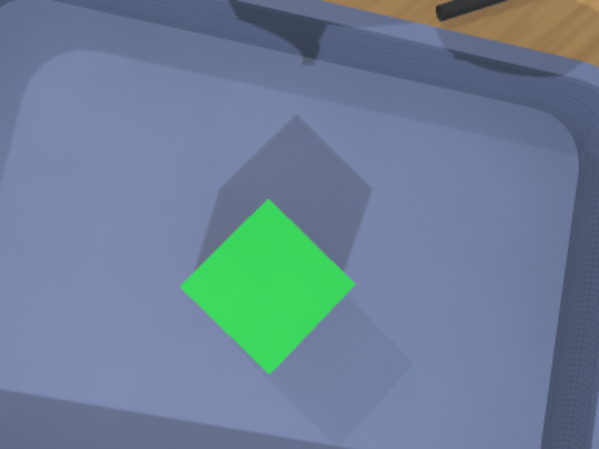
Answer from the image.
**Question:** What's the 3D distance the point at (359, 353) to the tray seen at (87, 344), in cm?
**Answer:** The distance from the point at (359, 353) to the tray seen at (87, 344) is 10.4cm.

**Question:** Give an estimate of the distance between the point at (230, 311) and the point at (28, 334). Give it in cm.
**Answer:** The direct distance between the point at (230, 311) and the point at (28, 334) works out to 8.6cm.

**Question:** Pick the farther one: the point at (230, 311) or the point at (464, 132).
**Answer:** Of the pair the point at (230, 311) and the point at (464, 132), the one farther out is the point at (464, 132).

